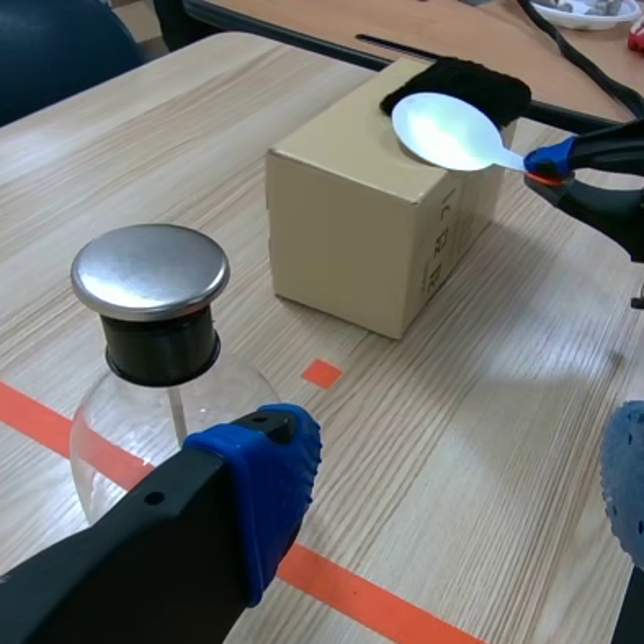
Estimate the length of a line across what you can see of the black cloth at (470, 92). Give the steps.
Actual size: about 8.4 cm
Endpoints: (406, 85), (530, 99)
Size in pixels = sqrt((530 - 406)^2 + (99 - 85)^2) = 125 px
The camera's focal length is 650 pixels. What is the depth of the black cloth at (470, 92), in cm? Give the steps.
Depth = focal length * actual size / size in pixels = 650 * 8.4 / 125 = 43.7 cm
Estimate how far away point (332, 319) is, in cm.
42.9
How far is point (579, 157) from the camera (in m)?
0.37
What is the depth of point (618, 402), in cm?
40.4
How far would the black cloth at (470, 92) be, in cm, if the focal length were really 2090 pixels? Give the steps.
Depth = focal length * actual size / size in pixels = 2090 * 8.4 / 125 = 140.4 cm
